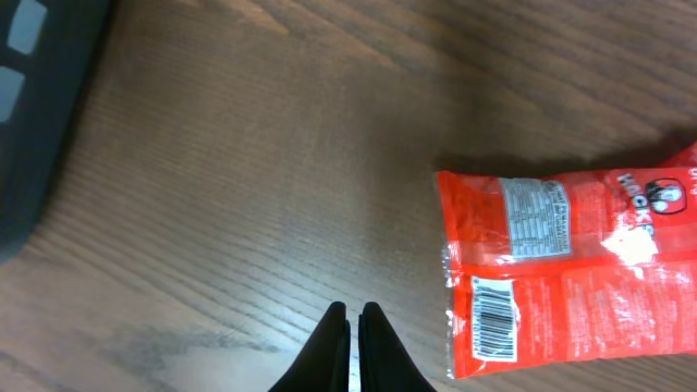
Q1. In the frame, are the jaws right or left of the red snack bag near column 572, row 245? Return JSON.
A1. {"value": "left"}

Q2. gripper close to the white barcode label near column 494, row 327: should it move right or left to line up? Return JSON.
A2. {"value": "right"}

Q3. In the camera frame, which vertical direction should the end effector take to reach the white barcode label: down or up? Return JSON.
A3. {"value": "down"}

